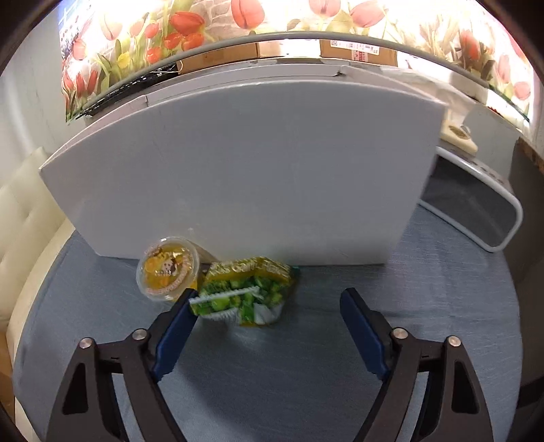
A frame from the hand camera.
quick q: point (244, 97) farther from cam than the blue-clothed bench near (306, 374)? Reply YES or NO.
NO
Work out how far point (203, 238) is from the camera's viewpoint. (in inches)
5.1
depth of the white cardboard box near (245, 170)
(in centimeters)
9.1
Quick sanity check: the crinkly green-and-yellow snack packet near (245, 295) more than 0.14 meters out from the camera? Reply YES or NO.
NO
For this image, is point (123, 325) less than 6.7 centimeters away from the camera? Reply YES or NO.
NO
